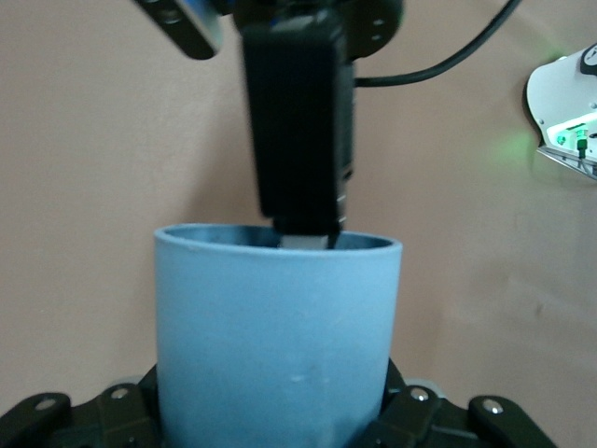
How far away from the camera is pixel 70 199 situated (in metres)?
0.398

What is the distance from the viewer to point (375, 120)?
1.770ft

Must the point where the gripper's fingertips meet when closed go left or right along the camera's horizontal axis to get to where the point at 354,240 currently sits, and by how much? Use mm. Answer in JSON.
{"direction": "right", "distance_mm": 34}

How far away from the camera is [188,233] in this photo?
13.3cm

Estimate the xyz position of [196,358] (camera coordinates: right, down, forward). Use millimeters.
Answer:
(-28, 35, 97)

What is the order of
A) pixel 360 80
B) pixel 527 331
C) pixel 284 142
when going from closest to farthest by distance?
pixel 284 142
pixel 360 80
pixel 527 331

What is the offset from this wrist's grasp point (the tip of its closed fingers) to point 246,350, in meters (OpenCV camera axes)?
(-0.004, -0.031, -0.071)

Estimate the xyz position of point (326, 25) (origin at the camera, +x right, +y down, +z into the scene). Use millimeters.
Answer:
(8, -63, 112)

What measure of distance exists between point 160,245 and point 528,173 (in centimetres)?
69.5

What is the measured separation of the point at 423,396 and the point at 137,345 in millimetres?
374

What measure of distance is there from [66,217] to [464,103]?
1.978 feet

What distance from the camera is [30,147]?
392 mm

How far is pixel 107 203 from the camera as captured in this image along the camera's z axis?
40.9cm

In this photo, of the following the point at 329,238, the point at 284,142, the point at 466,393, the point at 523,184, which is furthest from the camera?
the point at 523,184

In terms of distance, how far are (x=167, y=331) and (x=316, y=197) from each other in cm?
7.2

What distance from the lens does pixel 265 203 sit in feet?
0.476

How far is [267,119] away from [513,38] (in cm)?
73.8

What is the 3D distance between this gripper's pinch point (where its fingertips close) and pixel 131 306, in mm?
301

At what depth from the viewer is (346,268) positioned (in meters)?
0.095

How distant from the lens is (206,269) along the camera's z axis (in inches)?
3.59

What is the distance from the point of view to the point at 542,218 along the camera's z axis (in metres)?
0.626

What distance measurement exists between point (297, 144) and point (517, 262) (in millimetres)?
591

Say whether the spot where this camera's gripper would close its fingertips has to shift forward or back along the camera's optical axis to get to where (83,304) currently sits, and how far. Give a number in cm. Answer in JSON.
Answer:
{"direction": "forward", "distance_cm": 22.4}

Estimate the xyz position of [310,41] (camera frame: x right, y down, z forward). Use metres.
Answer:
(0.003, -0.058, 0.112)

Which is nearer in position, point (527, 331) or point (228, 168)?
point (228, 168)

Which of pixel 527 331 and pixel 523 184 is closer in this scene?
pixel 527 331
